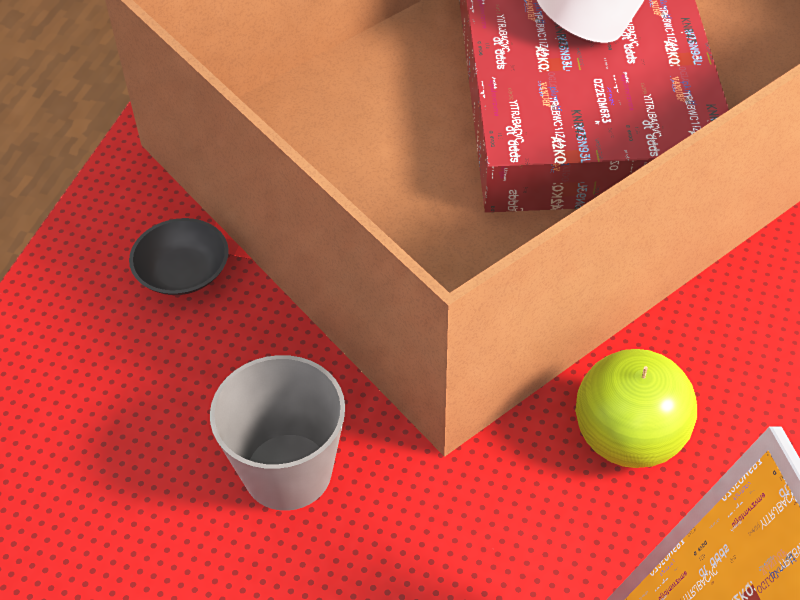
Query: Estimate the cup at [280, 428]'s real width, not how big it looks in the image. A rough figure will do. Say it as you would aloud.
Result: Eight centimetres
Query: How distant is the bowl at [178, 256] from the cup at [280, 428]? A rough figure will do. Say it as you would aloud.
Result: Nineteen centimetres
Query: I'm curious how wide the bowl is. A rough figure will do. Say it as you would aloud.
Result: Eight centimetres
